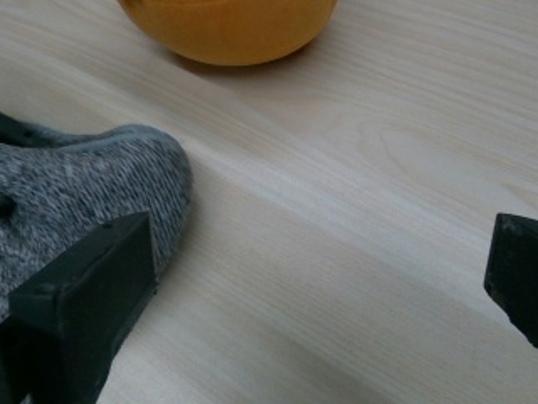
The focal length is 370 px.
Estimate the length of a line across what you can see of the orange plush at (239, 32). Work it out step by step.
Physical size: about 9.9 cm
Edge pixels: (145, 32), (318, 32)
Apparent size = 318 - 145 = 173 px
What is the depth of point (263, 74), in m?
0.233
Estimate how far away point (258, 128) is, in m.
0.213
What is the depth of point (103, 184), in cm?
15.4
